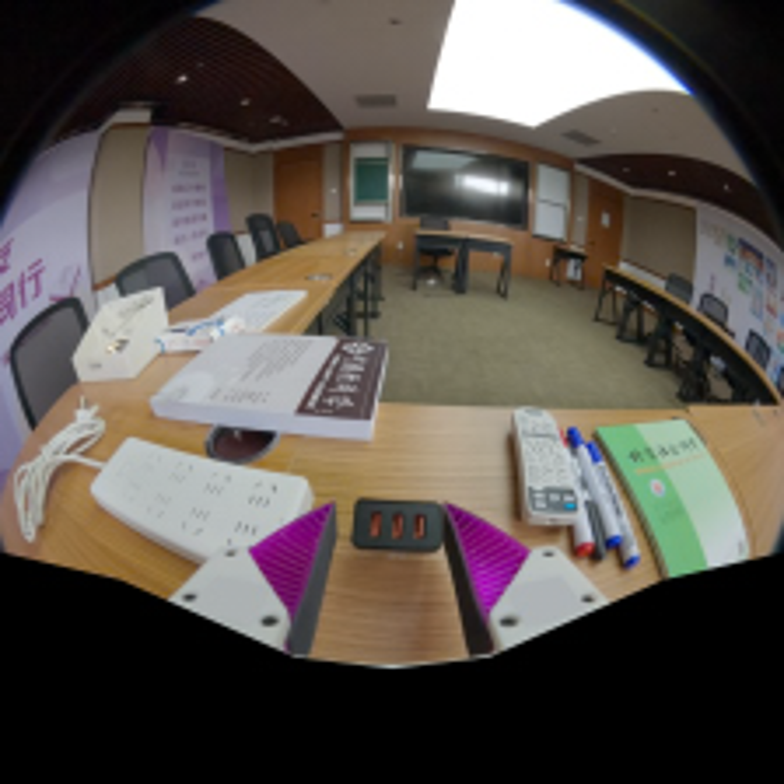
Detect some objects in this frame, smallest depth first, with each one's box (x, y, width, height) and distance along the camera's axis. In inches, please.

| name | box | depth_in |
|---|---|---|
| whiteboard marker | [588, 441, 52, 126] | 6.2 |
| white power strip | [91, 438, 221, 126] | 6.9 |
| white remote control | [511, 406, 70, 119] | 7.9 |
| whiteboard marker | [567, 427, 56, 123] | 9.0 |
| thick white book | [150, 332, 238, 109] | 12.8 |
| black office chair | [116, 252, 80, 60] | 43.0 |
| black office chair | [206, 231, 39, 49] | 60.3 |
| black office chair | [245, 214, 35, 48] | 85.0 |
| black office chair | [276, 220, 28, 28] | 104.9 |
| black office chair | [413, 217, 42, 70] | 153.0 |
| large black television | [399, 147, 129, 84] | 168.2 |

